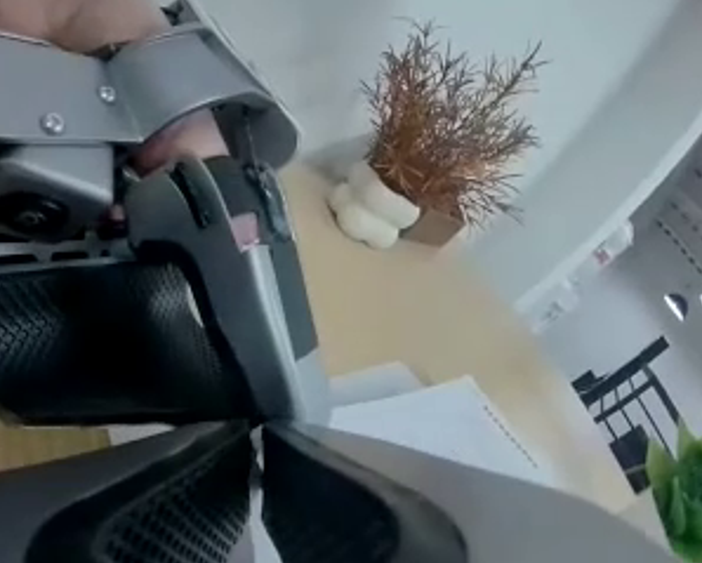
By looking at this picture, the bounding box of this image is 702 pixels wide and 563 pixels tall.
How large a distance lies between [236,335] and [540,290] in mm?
1535

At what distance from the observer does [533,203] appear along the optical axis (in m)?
1.27

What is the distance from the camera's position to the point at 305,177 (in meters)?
0.50

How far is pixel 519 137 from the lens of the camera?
387mm

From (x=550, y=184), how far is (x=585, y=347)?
4.73 meters

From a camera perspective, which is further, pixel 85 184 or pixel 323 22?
pixel 323 22

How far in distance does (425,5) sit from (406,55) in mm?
203

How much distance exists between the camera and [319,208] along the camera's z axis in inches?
17.72

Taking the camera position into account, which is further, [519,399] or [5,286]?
[519,399]

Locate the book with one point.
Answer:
(460, 432)

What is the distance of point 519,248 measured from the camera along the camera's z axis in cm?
131.6

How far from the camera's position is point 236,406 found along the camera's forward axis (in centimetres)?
12.1

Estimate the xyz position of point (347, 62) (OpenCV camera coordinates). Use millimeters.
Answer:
(7, -309, 457)

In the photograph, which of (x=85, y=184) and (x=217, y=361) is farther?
(x=217, y=361)

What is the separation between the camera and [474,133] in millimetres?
374

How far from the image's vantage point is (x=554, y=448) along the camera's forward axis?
480 millimetres

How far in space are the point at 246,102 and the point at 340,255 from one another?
29.1 cm

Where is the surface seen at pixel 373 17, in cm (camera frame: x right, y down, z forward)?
(4.7, -35.4, 41.8)
